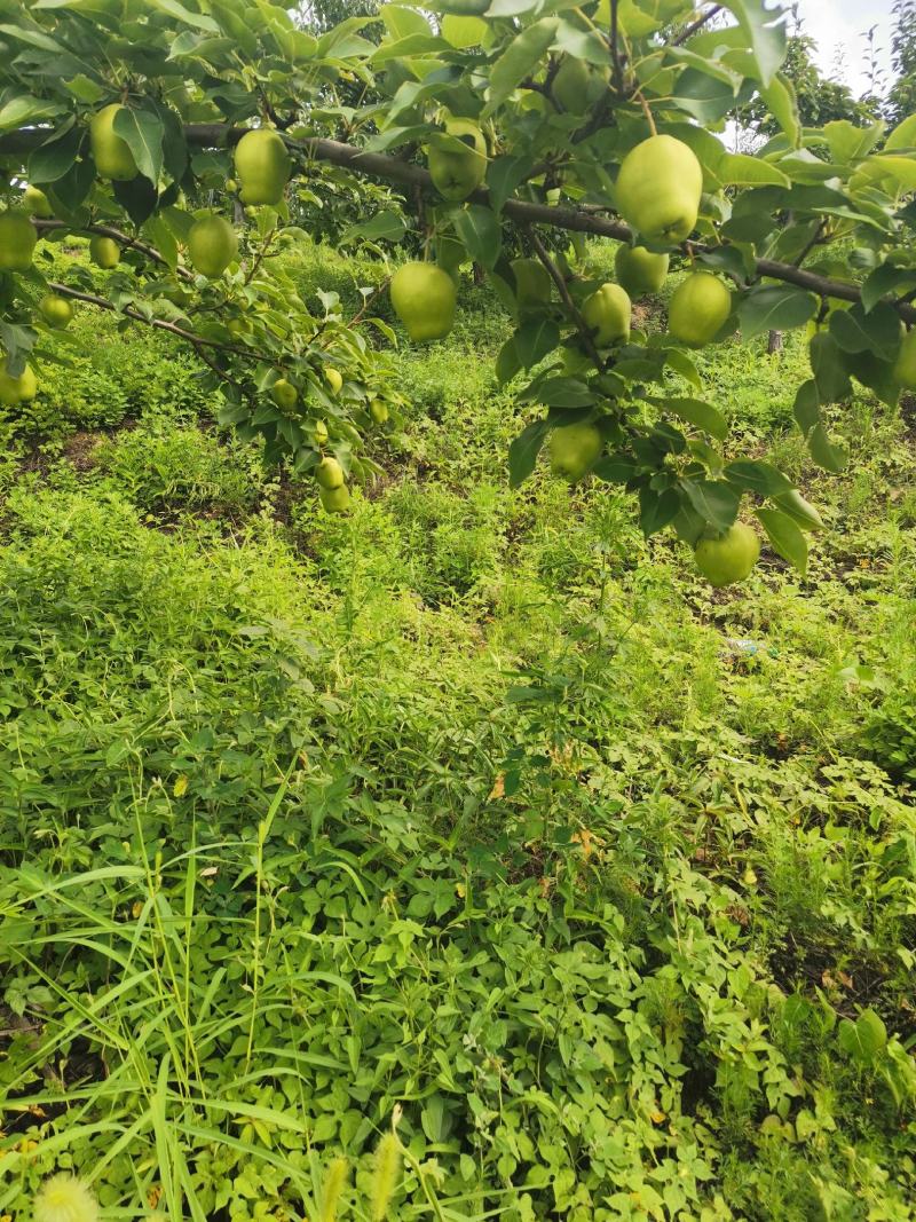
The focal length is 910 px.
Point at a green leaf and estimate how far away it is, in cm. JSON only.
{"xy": [519, 60], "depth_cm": 64.2}
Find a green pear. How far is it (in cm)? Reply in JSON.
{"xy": [660, 189], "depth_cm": 66.7}
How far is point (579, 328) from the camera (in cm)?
95.3
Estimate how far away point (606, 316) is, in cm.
93.7
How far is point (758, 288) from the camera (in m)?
0.808
